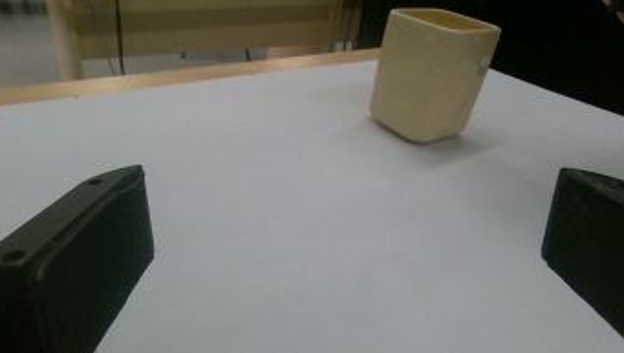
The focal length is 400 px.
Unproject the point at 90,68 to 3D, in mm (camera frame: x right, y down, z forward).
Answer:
(-951, -464, 1681)

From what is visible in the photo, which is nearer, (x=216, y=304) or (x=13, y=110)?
(x=216, y=304)

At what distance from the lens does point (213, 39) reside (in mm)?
1677

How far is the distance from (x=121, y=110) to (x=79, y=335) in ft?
1.155

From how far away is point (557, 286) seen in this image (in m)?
0.253

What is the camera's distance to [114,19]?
1415 millimetres

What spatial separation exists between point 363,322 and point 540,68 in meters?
1.062

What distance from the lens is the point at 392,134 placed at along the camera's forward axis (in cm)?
40.4

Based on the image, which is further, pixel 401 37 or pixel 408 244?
pixel 401 37

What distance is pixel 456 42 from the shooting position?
33.1cm

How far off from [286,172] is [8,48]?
280.8 cm

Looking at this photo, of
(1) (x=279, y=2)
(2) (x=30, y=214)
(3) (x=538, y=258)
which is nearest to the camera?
(2) (x=30, y=214)

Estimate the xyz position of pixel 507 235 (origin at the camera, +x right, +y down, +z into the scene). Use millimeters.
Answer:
(143, 43, 291)

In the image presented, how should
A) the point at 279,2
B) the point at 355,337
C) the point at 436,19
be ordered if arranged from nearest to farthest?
the point at 355,337
the point at 436,19
the point at 279,2

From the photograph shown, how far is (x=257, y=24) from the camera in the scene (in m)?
1.760

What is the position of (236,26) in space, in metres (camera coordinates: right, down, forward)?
(-0.324, -0.649, 1.708)

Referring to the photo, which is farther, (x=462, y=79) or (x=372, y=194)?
(x=462, y=79)

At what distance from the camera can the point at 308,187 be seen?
308 millimetres

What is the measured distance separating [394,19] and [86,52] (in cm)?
141.9

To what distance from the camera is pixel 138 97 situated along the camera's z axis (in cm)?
40.3

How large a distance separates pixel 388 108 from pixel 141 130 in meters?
0.233

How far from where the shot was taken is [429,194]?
1.055ft

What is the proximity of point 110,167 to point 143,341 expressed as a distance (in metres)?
0.158
